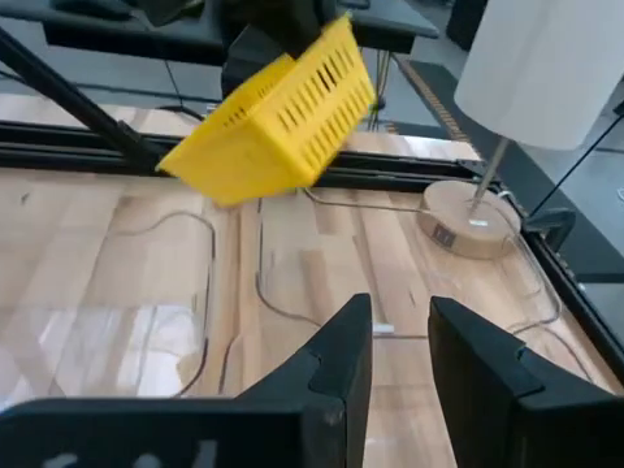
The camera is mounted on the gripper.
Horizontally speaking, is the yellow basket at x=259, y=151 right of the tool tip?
Nope
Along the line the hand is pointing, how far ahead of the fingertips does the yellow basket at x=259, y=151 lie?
About 15.0 cm
